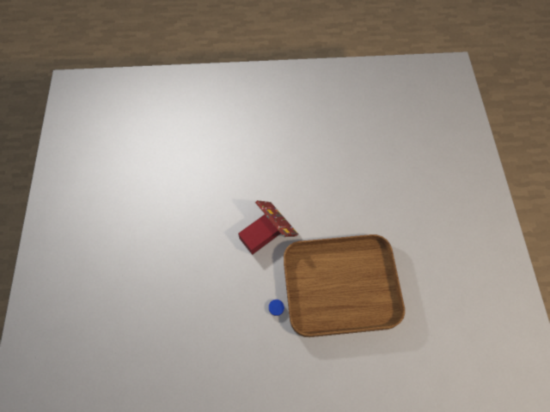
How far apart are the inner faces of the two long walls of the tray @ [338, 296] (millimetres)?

227

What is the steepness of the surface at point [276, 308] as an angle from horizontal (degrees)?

1

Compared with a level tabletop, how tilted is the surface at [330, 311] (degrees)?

0

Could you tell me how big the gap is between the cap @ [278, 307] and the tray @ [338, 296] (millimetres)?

10

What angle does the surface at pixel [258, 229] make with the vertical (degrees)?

90

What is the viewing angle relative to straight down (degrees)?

24

